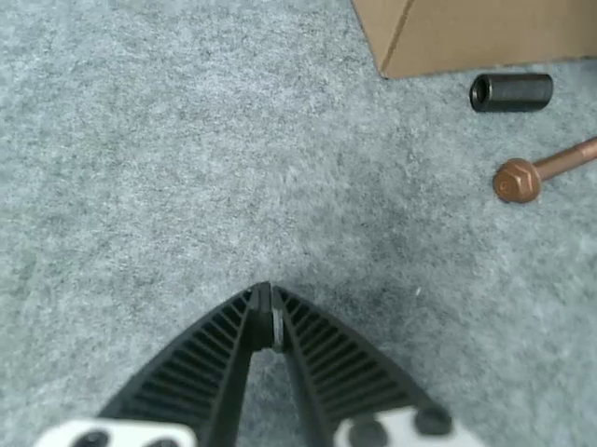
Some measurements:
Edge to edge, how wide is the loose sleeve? About 1.8 centimetres
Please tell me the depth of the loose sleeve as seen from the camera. About 20.4 centimetres
